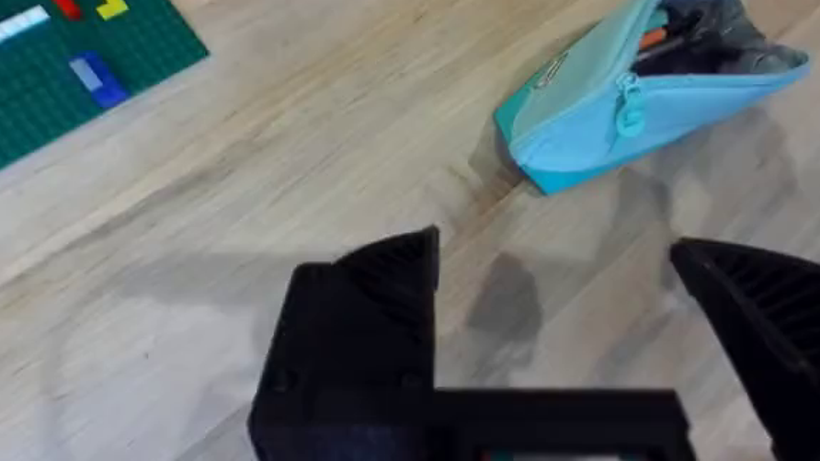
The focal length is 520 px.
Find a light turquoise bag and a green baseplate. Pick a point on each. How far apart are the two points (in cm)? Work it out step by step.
Light turquoise bag: pixel (592, 116), depth ≈ 33.3 cm
Green baseplate: pixel (146, 42), depth ≈ 33.5 cm
Offset in the image plane ≈ 29.1 cm
Depth offset = 33.5 − 33.3 = 0.2 cm
Straight-line distance = √(offset in the image plane² + depth offset²) = √(29.1² + 0.2²) = 29.1 cm
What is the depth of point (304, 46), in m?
0.366
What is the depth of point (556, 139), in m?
0.345
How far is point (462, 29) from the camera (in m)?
0.403
